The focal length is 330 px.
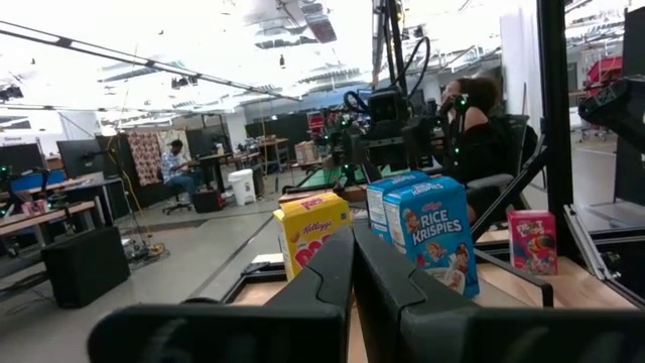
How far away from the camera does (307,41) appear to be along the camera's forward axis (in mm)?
5357

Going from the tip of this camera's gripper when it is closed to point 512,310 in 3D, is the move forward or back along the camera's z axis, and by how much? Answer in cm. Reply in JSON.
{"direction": "back", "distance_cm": 7.3}

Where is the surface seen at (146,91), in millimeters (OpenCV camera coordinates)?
(-2882, -1505, 5245)

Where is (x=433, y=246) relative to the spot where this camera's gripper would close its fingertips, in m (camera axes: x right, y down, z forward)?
(0.101, 0.044, 0.222)

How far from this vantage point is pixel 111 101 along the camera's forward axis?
5.06m

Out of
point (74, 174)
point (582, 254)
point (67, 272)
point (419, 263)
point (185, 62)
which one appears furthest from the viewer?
point (185, 62)

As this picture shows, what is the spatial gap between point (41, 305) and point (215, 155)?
313.4 cm

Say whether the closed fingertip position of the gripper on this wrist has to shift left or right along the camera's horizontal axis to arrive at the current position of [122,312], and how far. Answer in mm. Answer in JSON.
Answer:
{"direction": "left", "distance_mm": 32}

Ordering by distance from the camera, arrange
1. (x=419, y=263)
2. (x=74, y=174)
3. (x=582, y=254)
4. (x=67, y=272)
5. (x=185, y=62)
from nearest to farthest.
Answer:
(x=419, y=263), (x=582, y=254), (x=67, y=272), (x=74, y=174), (x=185, y=62)

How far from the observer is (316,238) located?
34.4cm

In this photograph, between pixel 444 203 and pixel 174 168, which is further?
pixel 174 168

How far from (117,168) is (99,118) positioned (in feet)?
3.26

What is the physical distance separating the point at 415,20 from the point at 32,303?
5.90 m

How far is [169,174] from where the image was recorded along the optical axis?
17.863ft

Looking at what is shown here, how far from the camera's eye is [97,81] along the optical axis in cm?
490.2

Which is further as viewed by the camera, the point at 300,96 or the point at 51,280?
the point at 300,96

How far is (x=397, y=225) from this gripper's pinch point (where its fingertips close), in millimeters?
228

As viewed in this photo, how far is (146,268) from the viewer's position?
144.65 inches

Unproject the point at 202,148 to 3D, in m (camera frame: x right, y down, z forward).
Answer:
(-2.140, -0.620, 5.687)

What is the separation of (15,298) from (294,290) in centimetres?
441.3

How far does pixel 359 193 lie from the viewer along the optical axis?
5.817 feet

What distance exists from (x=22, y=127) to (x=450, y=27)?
6.26m

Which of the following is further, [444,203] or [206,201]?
[206,201]

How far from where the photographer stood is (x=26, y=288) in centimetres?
304.0

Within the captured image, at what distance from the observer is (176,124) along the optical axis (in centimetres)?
561.1

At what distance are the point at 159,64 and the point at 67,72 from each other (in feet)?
4.02

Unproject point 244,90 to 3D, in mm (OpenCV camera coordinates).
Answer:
(-1369, -1602, 5556)
